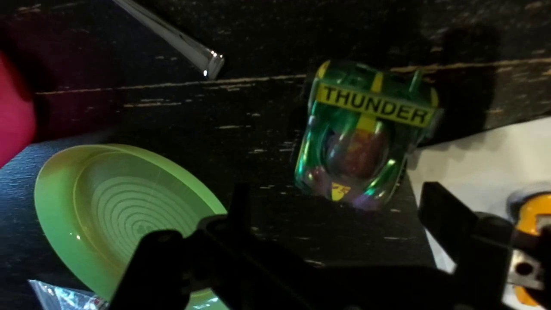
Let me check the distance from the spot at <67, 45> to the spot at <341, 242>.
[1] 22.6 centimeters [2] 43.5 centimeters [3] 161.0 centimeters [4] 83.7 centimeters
[1] 22.6 centimeters
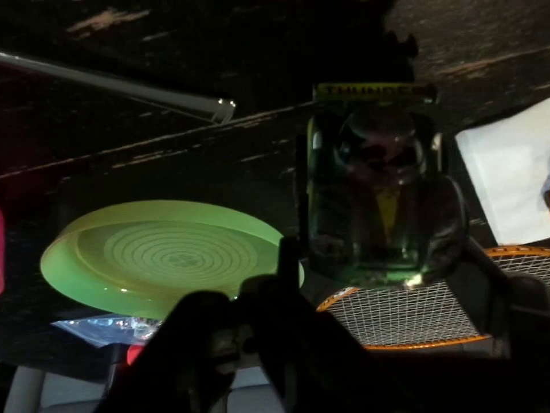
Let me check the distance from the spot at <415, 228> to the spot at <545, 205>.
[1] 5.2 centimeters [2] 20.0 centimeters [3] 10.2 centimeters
[2] 20.0 centimeters
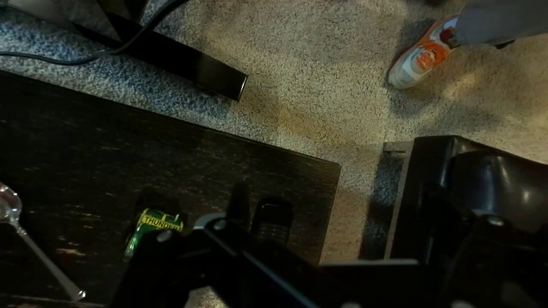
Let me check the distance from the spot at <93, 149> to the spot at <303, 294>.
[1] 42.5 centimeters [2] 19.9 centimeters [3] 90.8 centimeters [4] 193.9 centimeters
[1] 42.5 centimeters
